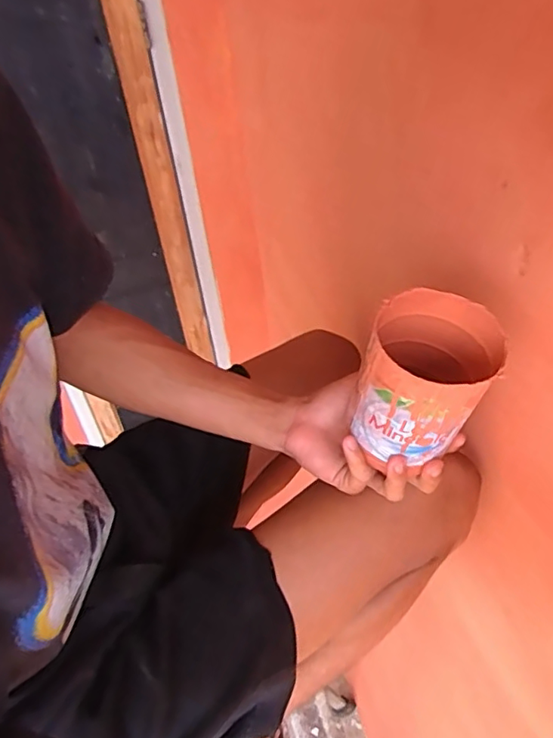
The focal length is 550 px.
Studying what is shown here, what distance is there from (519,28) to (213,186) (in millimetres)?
1038

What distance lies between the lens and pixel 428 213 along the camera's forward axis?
513 mm

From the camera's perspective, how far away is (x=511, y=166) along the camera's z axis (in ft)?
1.281

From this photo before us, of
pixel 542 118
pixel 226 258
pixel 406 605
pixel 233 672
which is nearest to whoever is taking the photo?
pixel 542 118

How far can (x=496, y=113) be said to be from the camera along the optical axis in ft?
1.267

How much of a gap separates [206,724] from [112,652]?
92 mm

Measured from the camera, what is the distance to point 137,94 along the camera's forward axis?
115.4 centimetres

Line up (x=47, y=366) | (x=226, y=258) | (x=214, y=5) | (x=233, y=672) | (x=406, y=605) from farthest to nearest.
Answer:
(x=226, y=258) → (x=214, y=5) → (x=406, y=605) → (x=233, y=672) → (x=47, y=366)

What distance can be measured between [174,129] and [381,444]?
1.058 m

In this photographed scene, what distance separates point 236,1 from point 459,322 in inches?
37.17

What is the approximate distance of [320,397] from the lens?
0.489m

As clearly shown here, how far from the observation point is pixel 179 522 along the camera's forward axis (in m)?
0.514

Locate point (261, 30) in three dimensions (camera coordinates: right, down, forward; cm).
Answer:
(-2.9, -62.4, 101.7)

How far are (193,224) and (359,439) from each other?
107.7cm

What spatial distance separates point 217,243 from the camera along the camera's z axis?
141.1 centimetres

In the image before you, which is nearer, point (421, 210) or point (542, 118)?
point (542, 118)

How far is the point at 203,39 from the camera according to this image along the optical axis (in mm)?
1116

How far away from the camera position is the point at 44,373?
1.294ft

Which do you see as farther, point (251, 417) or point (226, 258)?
point (226, 258)

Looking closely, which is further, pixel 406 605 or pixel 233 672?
pixel 406 605

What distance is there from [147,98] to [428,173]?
87.6 centimetres

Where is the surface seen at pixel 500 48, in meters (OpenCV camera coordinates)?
(0.149, -0.213, 0.366)

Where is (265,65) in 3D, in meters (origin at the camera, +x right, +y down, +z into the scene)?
(-0.021, -0.571, 1.037)
